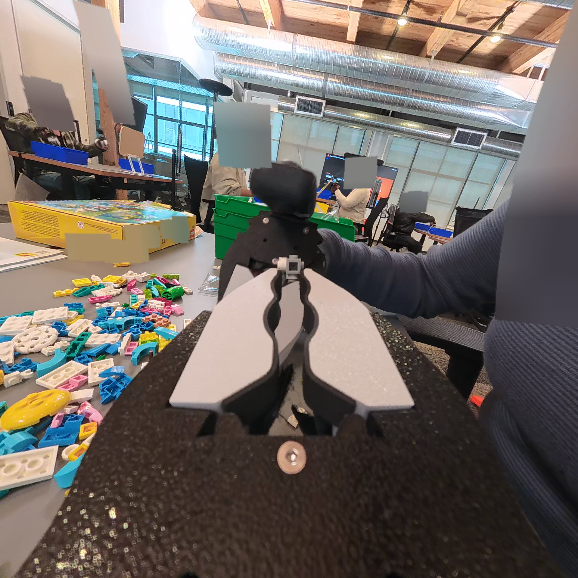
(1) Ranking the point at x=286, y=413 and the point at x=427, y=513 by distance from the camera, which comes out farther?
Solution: the point at x=286, y=413
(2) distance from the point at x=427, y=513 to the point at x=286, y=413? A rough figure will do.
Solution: 16 centimetres
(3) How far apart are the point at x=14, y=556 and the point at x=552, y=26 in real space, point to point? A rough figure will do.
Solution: 552 centimetres
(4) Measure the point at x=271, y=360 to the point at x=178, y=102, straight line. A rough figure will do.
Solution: 638 centimetres
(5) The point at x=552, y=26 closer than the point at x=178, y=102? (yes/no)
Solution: yes
